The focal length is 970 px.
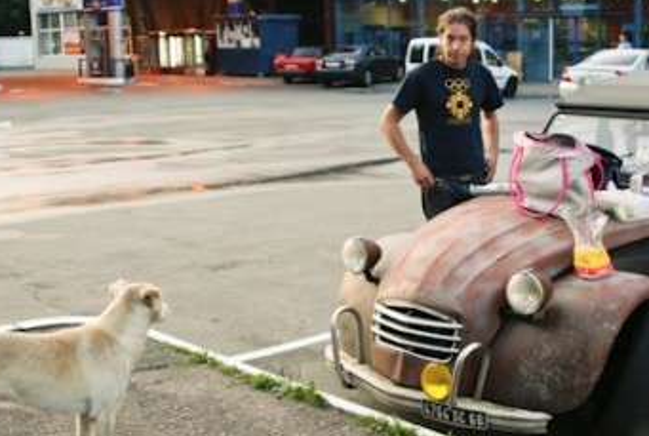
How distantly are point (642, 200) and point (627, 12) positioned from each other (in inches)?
1286

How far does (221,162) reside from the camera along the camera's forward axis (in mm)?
15743

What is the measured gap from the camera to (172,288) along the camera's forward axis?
7.95 m

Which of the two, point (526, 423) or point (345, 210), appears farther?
point (345, 210)

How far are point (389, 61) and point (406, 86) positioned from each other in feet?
101

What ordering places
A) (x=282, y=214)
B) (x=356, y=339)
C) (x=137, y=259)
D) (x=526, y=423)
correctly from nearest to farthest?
(x=526, y=423), (x=356, y=339), (x=137, y=259), (x=282, y=214)

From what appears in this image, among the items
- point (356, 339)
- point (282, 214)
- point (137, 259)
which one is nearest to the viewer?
point (356, 339)

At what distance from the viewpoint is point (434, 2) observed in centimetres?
4075

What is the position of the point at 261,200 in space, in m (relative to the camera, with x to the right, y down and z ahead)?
(-0.77, -0.21, 12.03)

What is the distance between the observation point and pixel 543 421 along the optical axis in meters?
4.26

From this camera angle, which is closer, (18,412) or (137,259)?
(18,412)

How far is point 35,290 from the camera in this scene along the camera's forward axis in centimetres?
793

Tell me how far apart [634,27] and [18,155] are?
985 inches

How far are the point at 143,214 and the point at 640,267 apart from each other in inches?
288

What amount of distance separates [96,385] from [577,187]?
252 centimetres

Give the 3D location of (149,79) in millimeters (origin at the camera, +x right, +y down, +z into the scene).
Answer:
(-7779, -6188, 43765)

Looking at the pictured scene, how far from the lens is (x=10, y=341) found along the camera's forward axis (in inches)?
157

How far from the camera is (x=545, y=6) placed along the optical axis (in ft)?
124

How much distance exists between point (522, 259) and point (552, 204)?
44cm

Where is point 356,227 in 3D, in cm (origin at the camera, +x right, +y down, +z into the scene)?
(34, 10, 1021)

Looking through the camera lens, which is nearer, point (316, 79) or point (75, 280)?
point (75, 280)

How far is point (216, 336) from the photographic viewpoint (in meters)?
6.69

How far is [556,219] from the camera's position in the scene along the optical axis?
4968 mm
